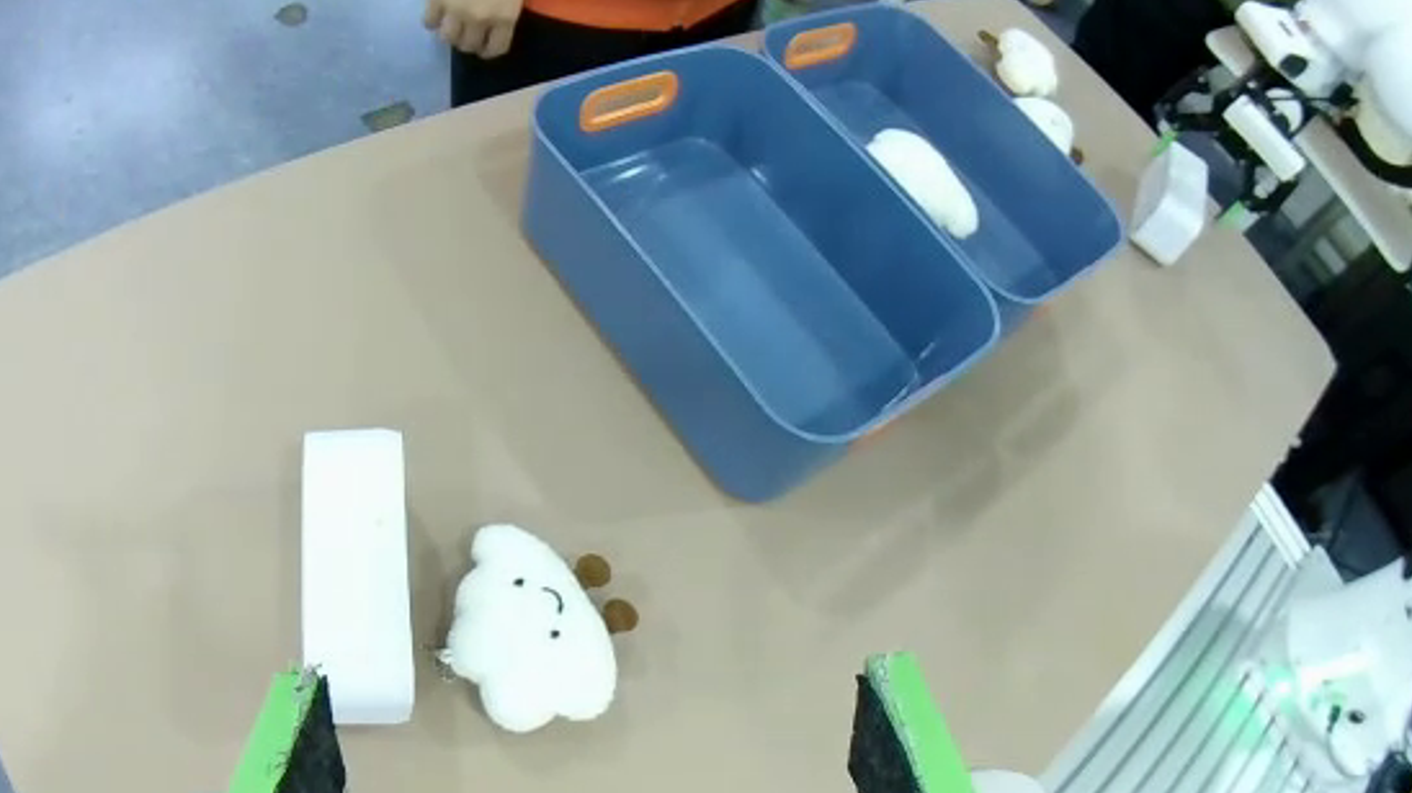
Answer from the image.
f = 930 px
| the white plush toy near (529, 637) breadth | 9.3 centimetres |
| camera-to-white plush toy near (529, 637) distance | 43.6 centimetres |
